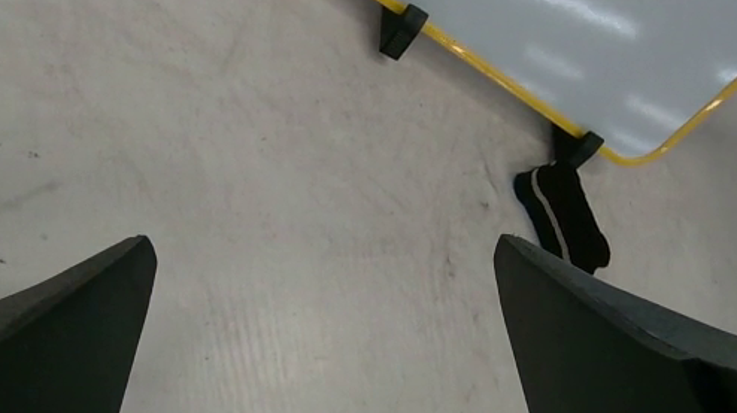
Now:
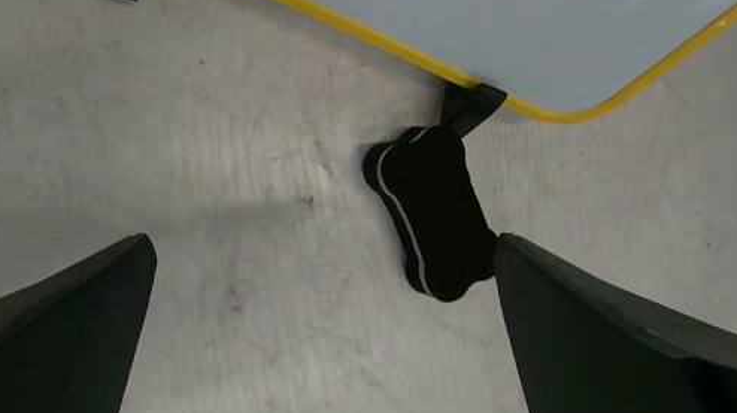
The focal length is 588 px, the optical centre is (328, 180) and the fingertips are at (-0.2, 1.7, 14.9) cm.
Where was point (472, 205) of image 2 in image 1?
[589, 213]
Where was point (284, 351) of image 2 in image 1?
[482, 311]
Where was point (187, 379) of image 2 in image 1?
[426, 322]
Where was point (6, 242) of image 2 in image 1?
[316, 200]
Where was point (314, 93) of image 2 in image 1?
[481, 135]
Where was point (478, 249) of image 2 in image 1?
[598, 244]
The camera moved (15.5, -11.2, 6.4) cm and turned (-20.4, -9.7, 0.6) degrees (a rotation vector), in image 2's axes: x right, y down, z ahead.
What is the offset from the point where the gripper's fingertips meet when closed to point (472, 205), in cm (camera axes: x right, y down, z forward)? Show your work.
Match in image 1: (589, 213)
Lens distortion: small
Corrected for the turn = (589, 213) rotated by (20.4, 9.7, -0.6) degrees = (736, -14)
Parallax in x = 736 − 472 = 264 px
Pixels from centre = 736 − 328 = 408 px
Depth = (focal length × move right − pixels from centre × move ahead) ÷ parallax = (588 × 15.5 − 408 × 6.4) ÷ 264 = (9114 − 2611.2) ÷ 264 = 6502.8 ÷ 264 = 24.6 cm
Right of the camera = (x − centre x) × depth ÷ focal length = (472 − 328) × 24.6 ÷ 588 = 6.0 cm
Down from the camera = (y − centre y) × depth ÷ focal length = (205 − 180) × 24.6 ÷ 588 = 1.0 cm
Offset = (right, down, depth) − fingertips = (6.0, 1.0, 24.6) − (-0.2, 1.7, 14.9) = (6.2, -0.7, 9.7) cm
Between the fingers? no
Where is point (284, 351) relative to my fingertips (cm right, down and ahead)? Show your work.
Match in image 1: (482, 311)
Lens distortion: small
Corrected for the turn = (482, 311) rotated by (20.4, 9.7, -0.6) degrees = (592, 98)
Parallax in x = 592 − 284 = 308 px
Pixels from centre = 592 − 328 = 264 px
Depth = (focal length × move right − pixels from centre × move ahead) ÷ parallax = (588 × 15.5 − 264 × 6.4) ÷ 308 = (9114 − 1689.6) ÷ 308 = 7424.4 ÷ 308 = 24.1 cm
Right of the camera = (x − centre x) × depth ÷ focal length = (284 − 328) × 24.1 ÷ 588 = -1.8 cm
Down from the camera = (y − centre y) × depth ÷ focal length = (351 − 180) × 24.1 ÷ 588 = 7.0 cm
Offset = (right, down, depth) − fingertips = (-1.8, 7.0, 24.1) − (-0.2, 1.7, 14.9) = (-1.6, 5.3, 9.2) cm
Between the fingers? no
